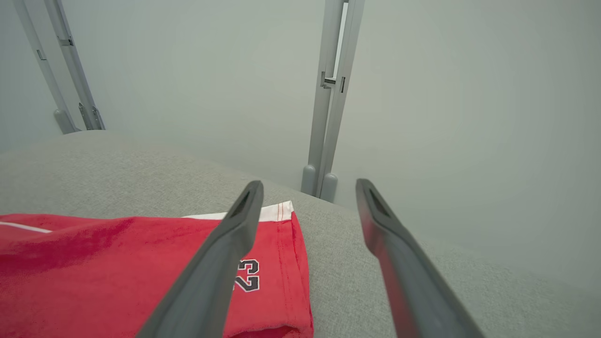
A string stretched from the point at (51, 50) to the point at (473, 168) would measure 1.47 metres.
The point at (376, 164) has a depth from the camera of 0.61 metres.
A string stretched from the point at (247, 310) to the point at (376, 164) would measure 0.49 metres.
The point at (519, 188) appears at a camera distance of 0.51 metres.
